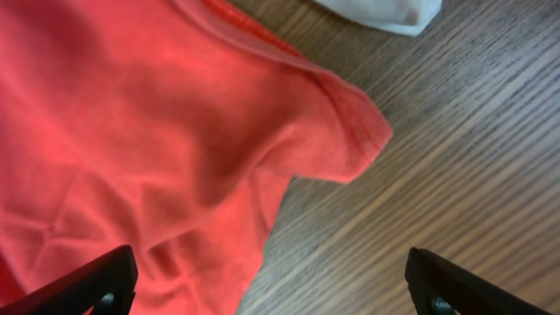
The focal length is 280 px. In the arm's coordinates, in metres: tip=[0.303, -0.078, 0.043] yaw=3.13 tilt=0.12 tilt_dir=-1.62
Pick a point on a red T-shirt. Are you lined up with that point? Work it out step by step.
Red T-shirt: pixel (360, 140)
Going straight down, the gripper lands at: (277, 193)
Offset right in the image: about 0.040 m
Offset up in the image: about 0.028 m
Image right, in the arm's axes = (cos(yaw), sin(yaw)) = (cos(3.13), sin(3.13)) = (-1.000, 0.012)
Image up, in the arm's axes = (-sin(yaw), cos(yaw)) = (-0.012, -1.000)
Move = offset right * image right + offset up * image up = 0.040 * (-1.000, 0.012) + 0.028 * (-0.012, -1.000) = (-0.040, -0.028) m
Target = tip + move = (0.303, -0.078) + (-0.040, -0.028) = (0.263, -0.106) m
Length of the move = sqrt((-0.040)^2 + (-0.028)^2) = 0.049 m
Lined up (within 0.02 m)? 0.049 >= 0.02, so no
